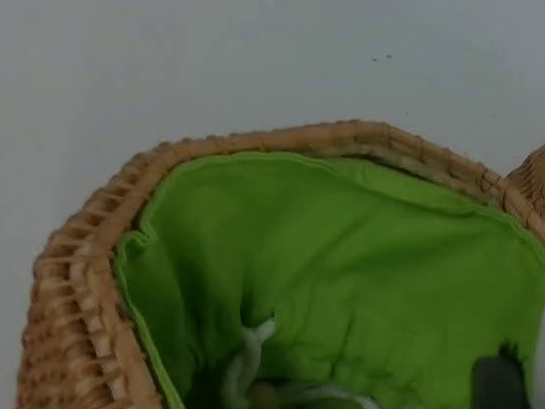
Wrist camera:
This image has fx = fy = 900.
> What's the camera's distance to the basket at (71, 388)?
9.4 inches
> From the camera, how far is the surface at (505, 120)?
22.8 inches
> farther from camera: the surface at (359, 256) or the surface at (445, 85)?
The surface at (445, 85)
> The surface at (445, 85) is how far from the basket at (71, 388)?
16.1 inches
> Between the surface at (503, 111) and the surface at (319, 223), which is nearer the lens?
The surface at (319, 223)
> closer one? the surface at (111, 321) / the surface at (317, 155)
The surface at (111, 321)
